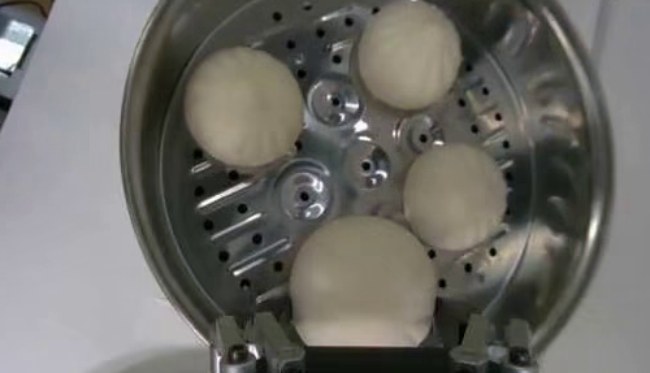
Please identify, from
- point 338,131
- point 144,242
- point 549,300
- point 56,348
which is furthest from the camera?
point 56,348

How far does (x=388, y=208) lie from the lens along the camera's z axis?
0.315 meters

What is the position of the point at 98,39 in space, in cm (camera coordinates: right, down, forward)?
(-22.6, -14.6, 44.6)

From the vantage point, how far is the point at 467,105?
12.98 inches

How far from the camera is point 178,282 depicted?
0.227 meters

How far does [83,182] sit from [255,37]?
0.764 ft

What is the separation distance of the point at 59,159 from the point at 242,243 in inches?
9.56

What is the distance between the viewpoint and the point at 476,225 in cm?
29.3

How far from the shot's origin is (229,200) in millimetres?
294

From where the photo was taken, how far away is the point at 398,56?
30.4 cm

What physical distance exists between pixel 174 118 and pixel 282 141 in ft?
0.222

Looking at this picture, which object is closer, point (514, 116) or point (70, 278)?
point (514, 116)

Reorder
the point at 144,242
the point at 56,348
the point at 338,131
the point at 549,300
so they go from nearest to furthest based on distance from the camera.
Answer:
the point at 144,242 < the point at 549,300 < the point at 338,131 < the point at 56,348

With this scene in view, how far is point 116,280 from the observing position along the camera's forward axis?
41.0 centimetres

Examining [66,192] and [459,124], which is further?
[66,192]

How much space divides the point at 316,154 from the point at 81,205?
25.2 cm

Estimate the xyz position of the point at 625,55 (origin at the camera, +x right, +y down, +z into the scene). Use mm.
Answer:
(372, -162, 521)

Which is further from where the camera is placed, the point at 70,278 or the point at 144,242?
the point at 70,278

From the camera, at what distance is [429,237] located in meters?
0.303

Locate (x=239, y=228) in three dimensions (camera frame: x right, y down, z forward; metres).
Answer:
(-0.057, 0.028, 0.293)

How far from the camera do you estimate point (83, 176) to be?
1.381 feet

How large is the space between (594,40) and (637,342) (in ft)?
1.270

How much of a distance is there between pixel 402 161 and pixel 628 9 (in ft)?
1.425
